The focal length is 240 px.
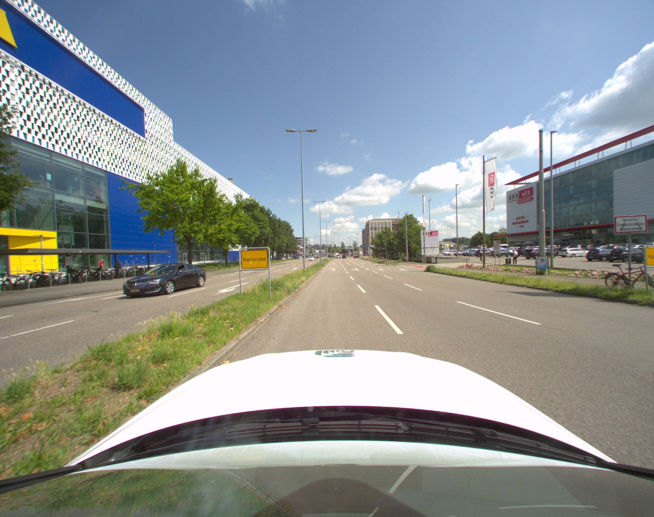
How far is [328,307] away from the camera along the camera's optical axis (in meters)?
7.06

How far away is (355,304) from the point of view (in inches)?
296

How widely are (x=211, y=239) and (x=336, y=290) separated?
30.4 metres

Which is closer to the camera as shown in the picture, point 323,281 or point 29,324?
point 29,324

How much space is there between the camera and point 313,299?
877 cm

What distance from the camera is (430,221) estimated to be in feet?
185

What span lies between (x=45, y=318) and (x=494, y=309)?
41.5ft

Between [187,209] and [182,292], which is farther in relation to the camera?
[187,209]

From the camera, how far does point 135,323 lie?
18.1 feet

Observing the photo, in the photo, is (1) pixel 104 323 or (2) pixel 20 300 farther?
(2) pixel 20 300

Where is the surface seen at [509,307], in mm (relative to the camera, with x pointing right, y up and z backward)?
(5186, -1444, -7149)

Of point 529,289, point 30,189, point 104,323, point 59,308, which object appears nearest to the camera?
point 104,323

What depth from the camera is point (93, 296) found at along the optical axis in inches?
479

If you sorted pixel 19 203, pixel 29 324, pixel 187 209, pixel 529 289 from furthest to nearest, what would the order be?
pixel 187 209 > pixel 19 203 > pixel 529 289 > pixel 29 324

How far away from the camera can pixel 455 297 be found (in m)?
9.04

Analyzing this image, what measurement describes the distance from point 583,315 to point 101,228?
70782mm

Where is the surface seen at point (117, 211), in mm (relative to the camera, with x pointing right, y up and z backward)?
(-35036, 7400, -40150)

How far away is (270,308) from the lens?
650 centimetres

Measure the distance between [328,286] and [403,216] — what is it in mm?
44054

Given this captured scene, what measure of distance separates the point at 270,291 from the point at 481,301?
7.03m

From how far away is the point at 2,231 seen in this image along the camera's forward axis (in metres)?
25.8

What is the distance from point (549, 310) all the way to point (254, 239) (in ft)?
162

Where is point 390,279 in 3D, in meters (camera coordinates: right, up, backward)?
(3.97, -1.48, -16.45)
